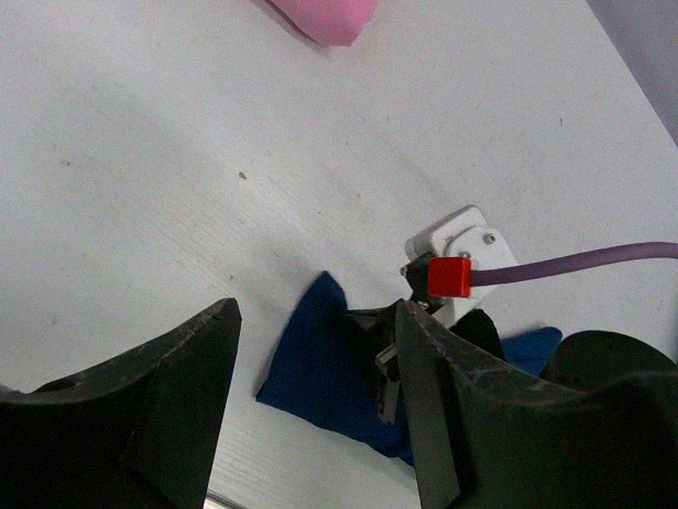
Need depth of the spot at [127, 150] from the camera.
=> 298 mm
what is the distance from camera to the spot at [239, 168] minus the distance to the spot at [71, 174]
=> 54 mm
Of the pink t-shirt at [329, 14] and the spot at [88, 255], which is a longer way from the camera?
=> the pink t-shirt at [329, 14]
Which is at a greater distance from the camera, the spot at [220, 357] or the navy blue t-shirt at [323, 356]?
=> the navy blue t-shirt at [323, 356]
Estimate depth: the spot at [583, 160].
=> 545 mm
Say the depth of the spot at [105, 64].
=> 294 mm
